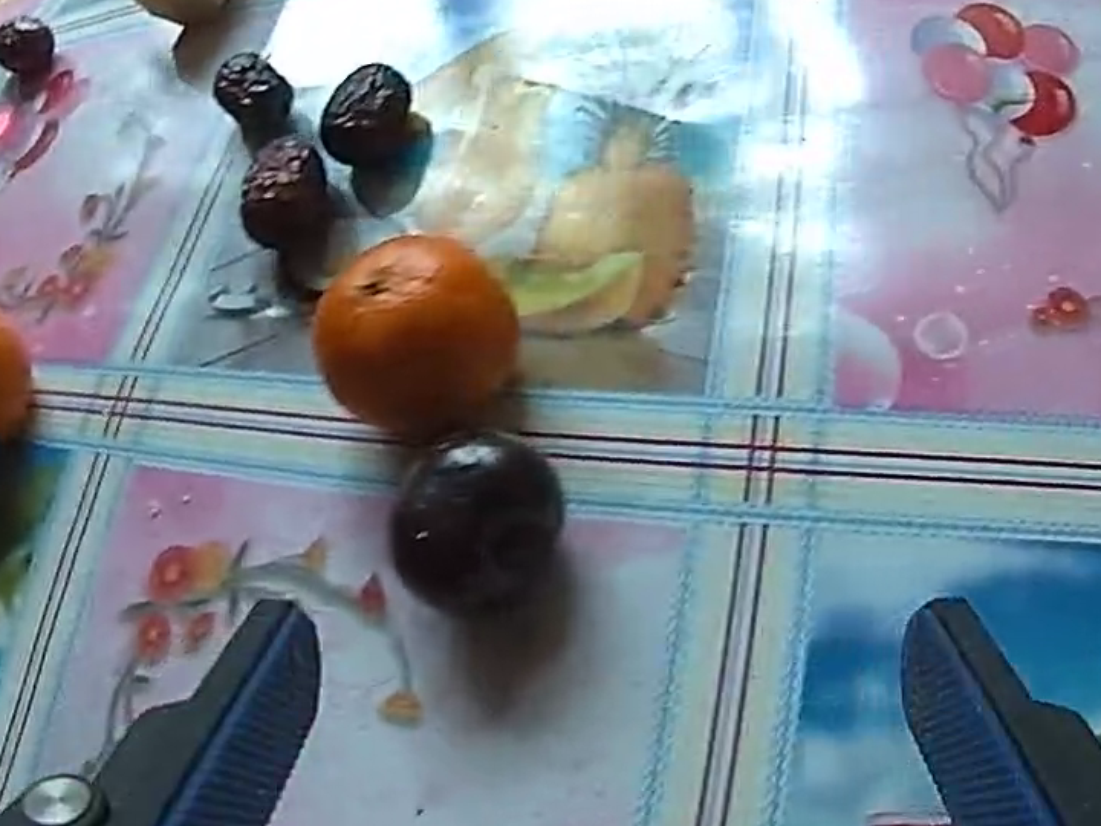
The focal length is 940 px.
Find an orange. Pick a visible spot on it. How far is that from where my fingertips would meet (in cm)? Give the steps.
Where the fingertips would meet: at (613, 633), depth ≈ 12.9 cm
Orange: at (416, 335), depth ≈ 15.3 cm
Forward = object depth - fingertip depth = 15.3 - 12.9 = 2.4 cm
Right of the fingertips ≈ -3.2 cm
Down from the fingertips ≈ -4.3 cm
Total distance = sqrt(forward^2 + right^2 + down^2) = sqrt(2.4^2 + (-3.2)^2 + (-4.3)^2) = 5.9 cm
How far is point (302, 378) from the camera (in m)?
0.188
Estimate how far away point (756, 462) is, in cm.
15.8
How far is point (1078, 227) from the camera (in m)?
0.166
